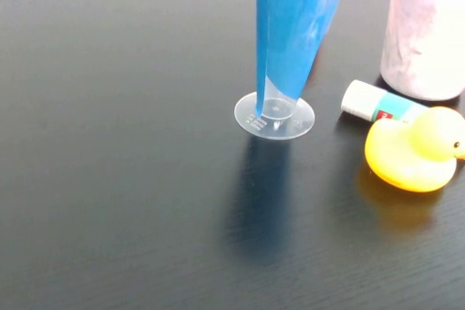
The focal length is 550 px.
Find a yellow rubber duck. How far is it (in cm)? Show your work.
Location: (413, 155)
Endpoints: (414, 122), (429, 190)
Size in the image = sqrt((429 - 414)^2 + (190 - 122)^2) = 70 px
Real size: about 3.8 cm
Depth = focal length * real size / size in the image = 550 * 3.8 / 70 = 29.9 cm
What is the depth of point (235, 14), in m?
0.470
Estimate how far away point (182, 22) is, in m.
0.455
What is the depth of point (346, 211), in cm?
30.2
